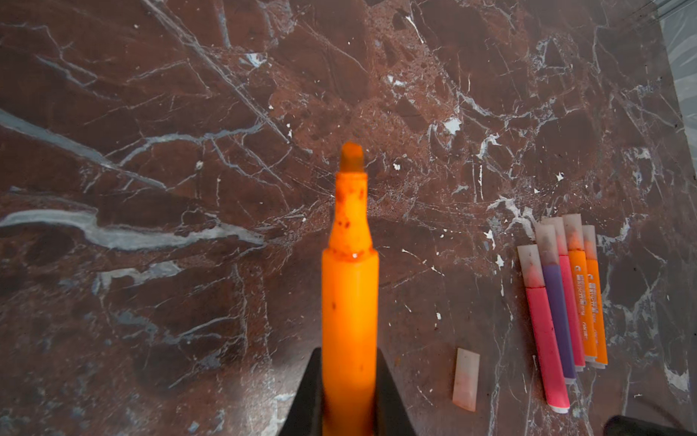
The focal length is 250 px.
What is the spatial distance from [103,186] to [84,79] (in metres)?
0.056

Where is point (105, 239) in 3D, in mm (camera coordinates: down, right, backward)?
(10, -123, -128)

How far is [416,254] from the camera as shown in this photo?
0.196 m

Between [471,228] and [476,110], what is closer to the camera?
[471,228]

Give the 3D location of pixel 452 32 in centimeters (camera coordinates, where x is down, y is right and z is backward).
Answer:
(-17.5, 10.5, -25.5)

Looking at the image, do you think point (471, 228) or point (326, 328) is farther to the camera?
point (471, 228)

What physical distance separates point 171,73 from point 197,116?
2.8cm

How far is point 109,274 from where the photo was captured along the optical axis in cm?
12.6

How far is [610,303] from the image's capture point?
0.932 feet

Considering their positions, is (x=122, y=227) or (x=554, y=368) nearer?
(x=122, y=227)

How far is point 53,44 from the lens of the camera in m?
0.133

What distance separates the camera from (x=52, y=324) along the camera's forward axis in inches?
4.57

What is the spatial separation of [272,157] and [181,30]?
0.297ft

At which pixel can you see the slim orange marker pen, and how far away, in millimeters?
[349,292], 60 millimeters

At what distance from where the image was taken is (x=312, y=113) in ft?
0.598

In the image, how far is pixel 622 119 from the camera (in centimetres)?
36.8

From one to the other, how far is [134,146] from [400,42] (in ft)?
0.707

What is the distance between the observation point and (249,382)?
14.1 centimetres
